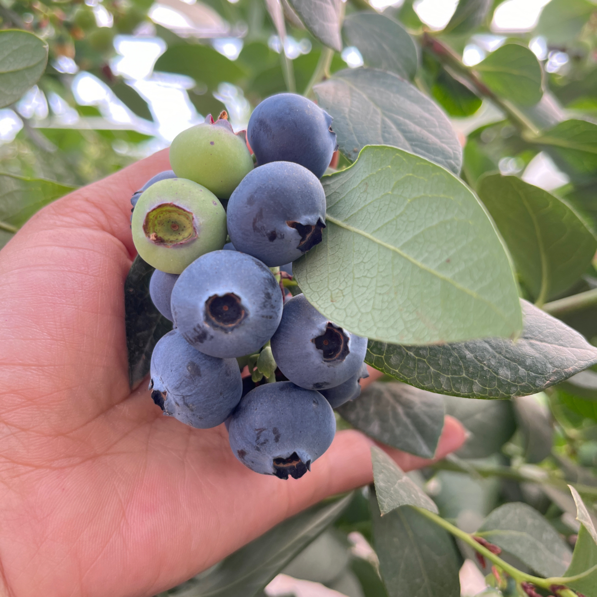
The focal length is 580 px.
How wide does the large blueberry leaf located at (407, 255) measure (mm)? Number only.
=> 28
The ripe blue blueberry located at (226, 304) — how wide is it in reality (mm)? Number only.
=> 18
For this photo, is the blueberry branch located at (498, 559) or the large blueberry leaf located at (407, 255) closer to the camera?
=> large blueberry leaf
